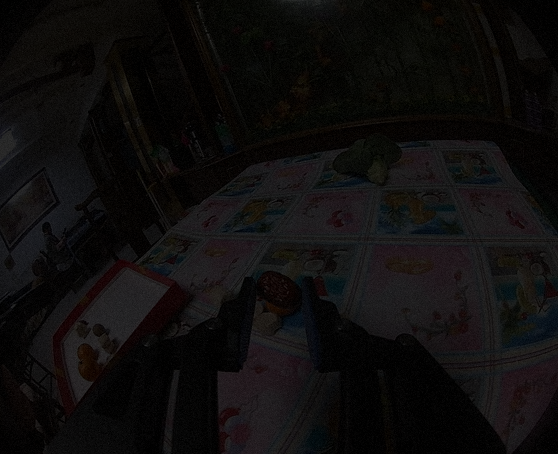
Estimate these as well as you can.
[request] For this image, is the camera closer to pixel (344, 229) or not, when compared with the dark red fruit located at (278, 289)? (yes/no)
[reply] No.
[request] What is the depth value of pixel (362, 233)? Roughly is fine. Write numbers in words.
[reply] Twenty-six centimetres.
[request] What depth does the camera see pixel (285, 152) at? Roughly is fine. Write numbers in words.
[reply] One hundred thirty-five centimetres.
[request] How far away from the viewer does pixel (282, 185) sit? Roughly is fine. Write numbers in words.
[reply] Fifty-one centimetres.
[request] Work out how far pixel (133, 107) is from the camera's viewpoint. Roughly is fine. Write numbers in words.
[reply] One hundred fifty-seven centimetres.
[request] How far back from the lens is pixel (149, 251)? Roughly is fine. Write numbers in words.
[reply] Forty-three centimetres.
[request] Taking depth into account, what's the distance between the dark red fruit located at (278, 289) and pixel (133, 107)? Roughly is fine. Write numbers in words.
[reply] Two hundred forty-five centimetres.
